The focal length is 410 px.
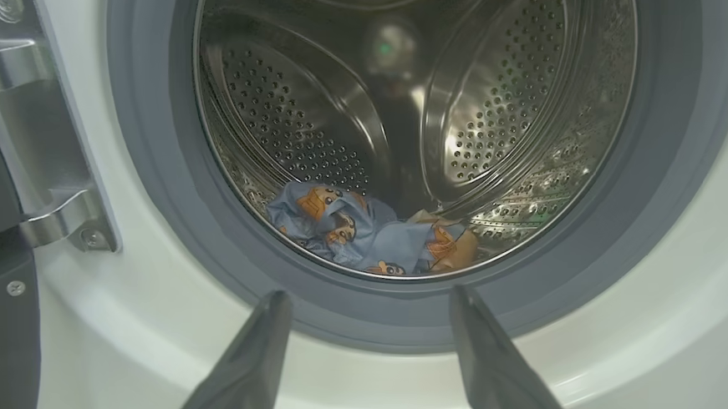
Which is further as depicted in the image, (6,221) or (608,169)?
(608,169)

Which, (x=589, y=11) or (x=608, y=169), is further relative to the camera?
(x=589, y=11)

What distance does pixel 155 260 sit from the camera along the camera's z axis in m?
0.257

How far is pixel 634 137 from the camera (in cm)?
28.3

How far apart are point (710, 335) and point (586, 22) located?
1.421ft

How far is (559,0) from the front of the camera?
541 mm

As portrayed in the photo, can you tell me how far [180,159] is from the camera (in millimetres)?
230

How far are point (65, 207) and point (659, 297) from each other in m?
0.374

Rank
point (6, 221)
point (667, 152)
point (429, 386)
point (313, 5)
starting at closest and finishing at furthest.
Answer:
point (6, 221)
point (667, 152)
point (429, 386)
point (313, 5)

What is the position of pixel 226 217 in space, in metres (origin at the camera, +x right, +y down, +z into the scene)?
(-0.089, 0.009, 0.269)

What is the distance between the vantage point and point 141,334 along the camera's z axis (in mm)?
274

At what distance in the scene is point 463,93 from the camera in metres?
0.587

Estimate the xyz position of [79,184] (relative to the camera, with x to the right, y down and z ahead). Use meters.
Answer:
(-0.155, -0.010, 0.230)

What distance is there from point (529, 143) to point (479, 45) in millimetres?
159

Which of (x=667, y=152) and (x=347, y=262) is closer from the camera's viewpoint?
(x=667, y=152)

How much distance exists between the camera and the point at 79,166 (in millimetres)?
226

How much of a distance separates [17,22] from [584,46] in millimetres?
583

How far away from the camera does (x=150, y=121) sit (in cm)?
21.9

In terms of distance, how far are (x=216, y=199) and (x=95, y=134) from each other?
0.241ft

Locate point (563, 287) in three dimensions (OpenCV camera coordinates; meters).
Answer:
(0.142, 0.059, 0.281)

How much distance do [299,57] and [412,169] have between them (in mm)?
218

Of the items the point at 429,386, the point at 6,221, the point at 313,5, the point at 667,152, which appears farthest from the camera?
the point at 313,5

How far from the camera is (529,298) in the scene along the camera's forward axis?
0.294 metres
